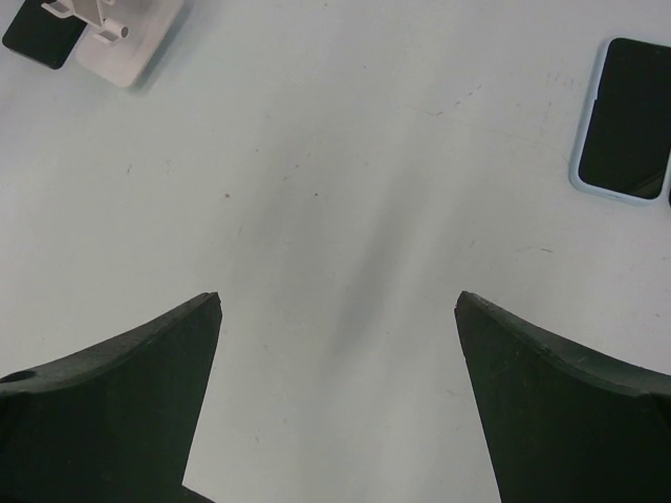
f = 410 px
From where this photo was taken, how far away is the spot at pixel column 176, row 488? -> 11.2 centimetres.
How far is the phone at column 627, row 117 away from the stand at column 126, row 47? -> 46.9 centimetres.
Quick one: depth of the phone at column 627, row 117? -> 35.6 centimetres.
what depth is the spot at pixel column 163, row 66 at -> 41.3 centimetres.
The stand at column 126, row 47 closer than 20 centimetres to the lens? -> No.
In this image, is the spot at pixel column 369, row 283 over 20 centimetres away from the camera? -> Yes.
